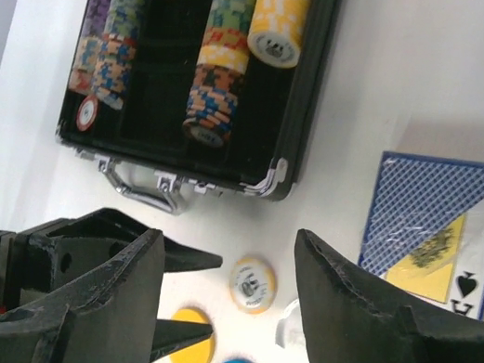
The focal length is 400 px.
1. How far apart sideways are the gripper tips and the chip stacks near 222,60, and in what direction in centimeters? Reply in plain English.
I'd say 0.6 cm to the left.
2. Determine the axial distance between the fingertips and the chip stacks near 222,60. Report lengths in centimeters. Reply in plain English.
16.8 cm from the fingertips.
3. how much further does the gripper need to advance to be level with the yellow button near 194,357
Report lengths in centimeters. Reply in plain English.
About 1.4 cm, forward only.
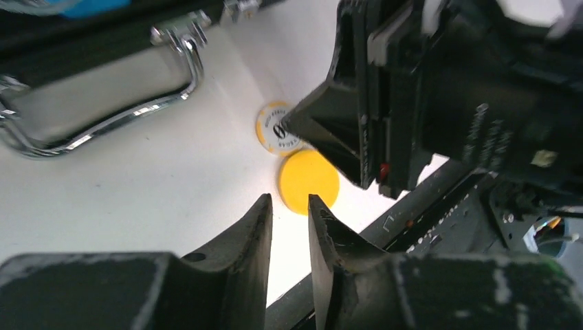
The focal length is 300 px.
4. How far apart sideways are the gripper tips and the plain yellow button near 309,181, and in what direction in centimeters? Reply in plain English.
I'd say 1.4 cm to the right.
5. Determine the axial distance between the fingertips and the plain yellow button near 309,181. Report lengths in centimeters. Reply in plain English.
5.0 cm from the fingertips.
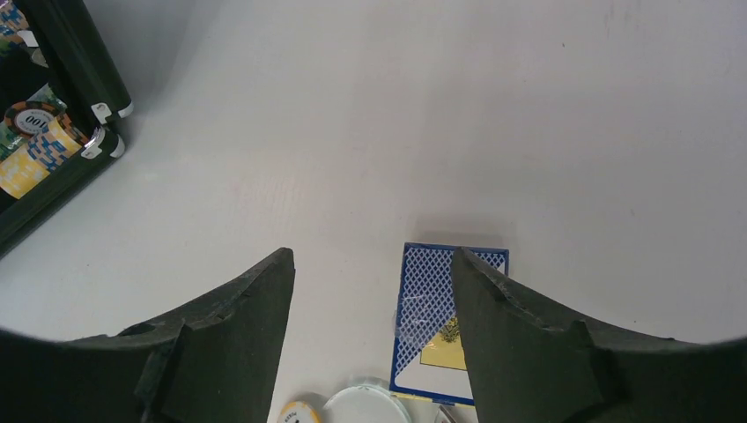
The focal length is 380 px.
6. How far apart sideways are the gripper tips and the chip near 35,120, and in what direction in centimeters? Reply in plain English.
I'd say 30.0 cm to the left.
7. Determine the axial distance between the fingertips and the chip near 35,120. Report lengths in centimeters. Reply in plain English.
19.2 cm from the fingertips.
